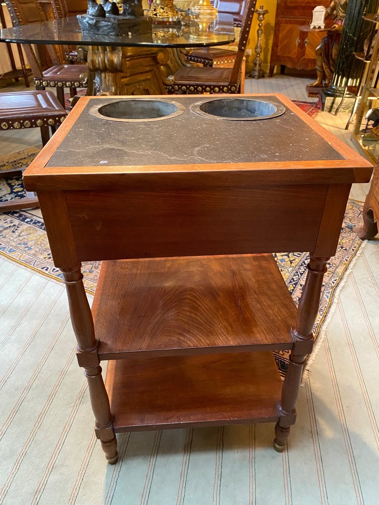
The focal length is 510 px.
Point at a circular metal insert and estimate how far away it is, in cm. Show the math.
Position in the image: (138, 110)
Edge pixels: (89, 111), (184, 108)
Size in pixels = √((184 − 89)² + (111 − 108)²) = 95 px
Actual size ≈ 20.8 cm
Depth = focal length × actual size / size in pixels = 510 × 20.8 / 95 = 111.7 cm
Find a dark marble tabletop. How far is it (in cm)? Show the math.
Position in the image: (190, 139)
Edge pixels: (60, 143), (335, 149)
Size in pixels = √((335 − 60)² + (149 − 143)²) = 275 px
Actual size ≈ 48.2 cm
Depth = focal length × actual size / size in pixels = 510 × 48.2 / 275 = 89.4 cm
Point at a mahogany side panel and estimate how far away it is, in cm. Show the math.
Position in the image: (195, 220)
Edge pixels: (71, 227), (320, 216)
Size in pixels = √((320 − 71)² + (227 − 216)²) = 249 px
Actual size ≈ 40.7 cm
Depth = focal length × actual size / size in pixels = 510 × 40.7 / 249 = 83.4 cm
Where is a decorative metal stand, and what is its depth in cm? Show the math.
Position in the image: (258, 46)
Edge pixels: (256, 78), (262, 5)
Size in pixels = √((262 − 256)² + (78 − 5)²) = 73 px
Actual size ≈ 67.2 cm
Depth = focal length × actual size / size in pixels = 510 × 67.2 / 73 = 469.5 cm
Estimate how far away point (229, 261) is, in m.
1.261
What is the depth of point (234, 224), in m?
0.850
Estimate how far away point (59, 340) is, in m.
1.388
